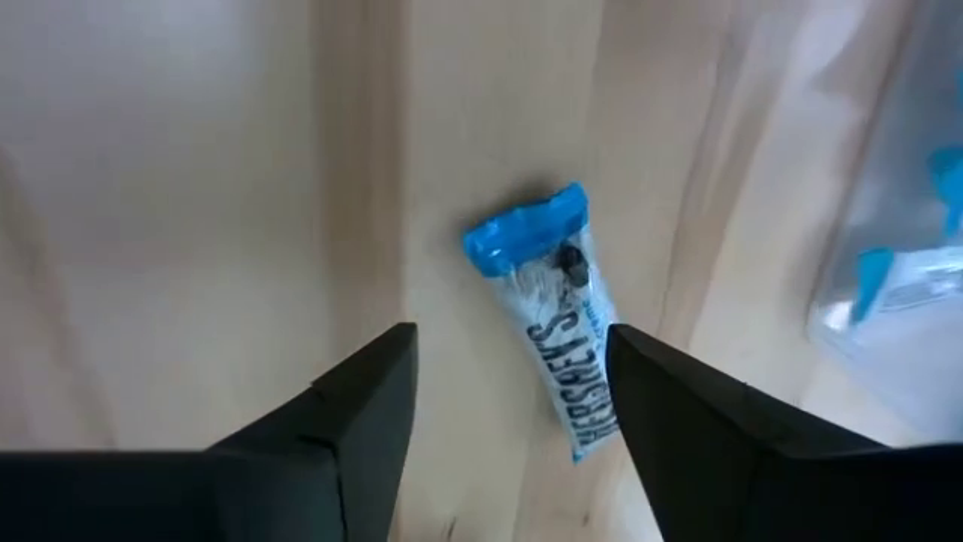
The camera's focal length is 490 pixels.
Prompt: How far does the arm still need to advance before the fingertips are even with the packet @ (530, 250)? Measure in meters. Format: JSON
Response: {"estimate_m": 0.019}

